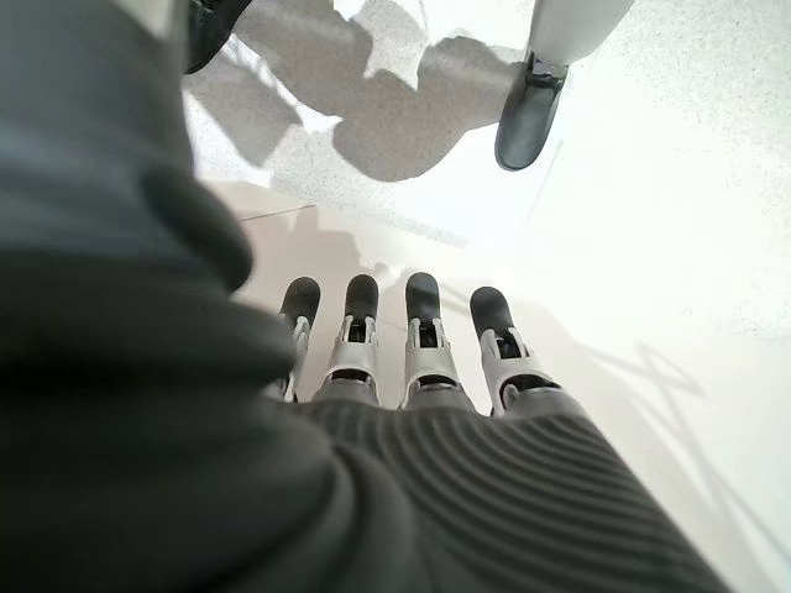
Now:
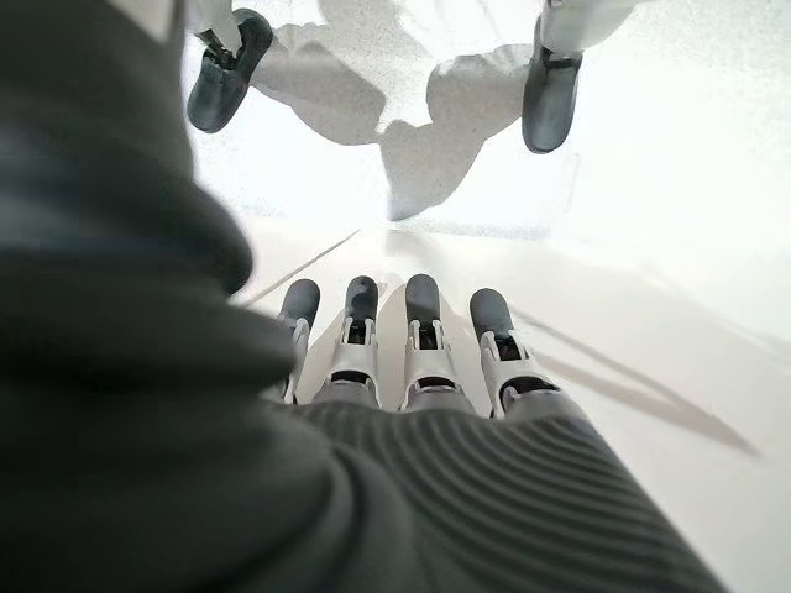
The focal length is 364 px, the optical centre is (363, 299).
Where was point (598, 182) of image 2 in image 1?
[557, 207]
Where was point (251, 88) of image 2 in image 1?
[232, 34]
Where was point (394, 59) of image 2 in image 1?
[384, 40]
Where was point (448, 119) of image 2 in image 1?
[426, 114]
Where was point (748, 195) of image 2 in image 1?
[689, 247]
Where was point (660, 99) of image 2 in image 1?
[629, 139]
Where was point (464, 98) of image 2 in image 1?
[446, 95]
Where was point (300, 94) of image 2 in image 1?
[282, 52]
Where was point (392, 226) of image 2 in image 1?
[356, 213]
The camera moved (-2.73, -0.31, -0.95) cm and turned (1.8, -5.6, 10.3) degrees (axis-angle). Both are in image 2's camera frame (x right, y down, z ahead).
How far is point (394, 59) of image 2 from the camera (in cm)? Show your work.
Same point in image 1: (384, 40)
Lens distortion: small
Without the rotation = (384, 40) rotated by (-1.8, 5.6, -10.3) degrees = (374, 53)
Shift in x = 374 - 394 = -20 px
Pixels from centre = 374 - 363 = 11 px
Depth = (focal length * move right - pixels from centre * move ahead) / shift = (364 * (-2.73) - 11 * (-0.95)) / (-20) = (-993.72 - (-10.45)) / (-20) = -983.27 / (-20) = 49.2 cm
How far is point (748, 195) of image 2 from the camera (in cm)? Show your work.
Same point in image 1: (689, 247)
Lens distortion: too large to triangulate
Depth ≈ 45.7 cm
